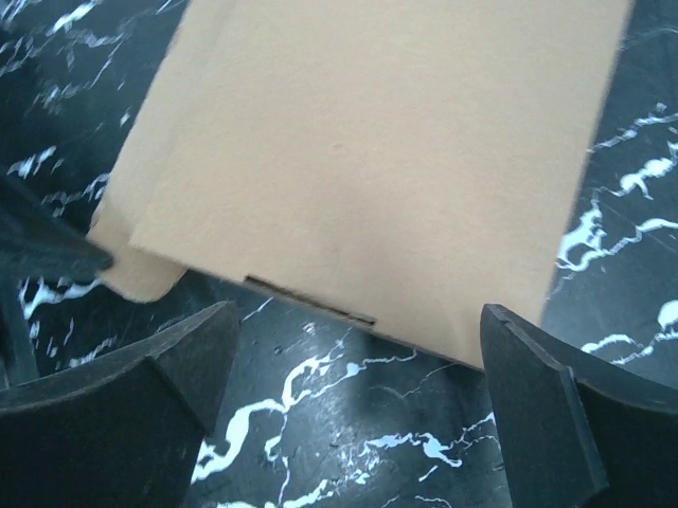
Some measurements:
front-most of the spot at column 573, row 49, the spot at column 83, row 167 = spot at column 573, row 49
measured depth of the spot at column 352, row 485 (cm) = 23
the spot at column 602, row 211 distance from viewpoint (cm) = 23
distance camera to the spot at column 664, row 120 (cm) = 23
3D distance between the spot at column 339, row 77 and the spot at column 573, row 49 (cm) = 10
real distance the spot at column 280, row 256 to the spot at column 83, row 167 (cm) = 19
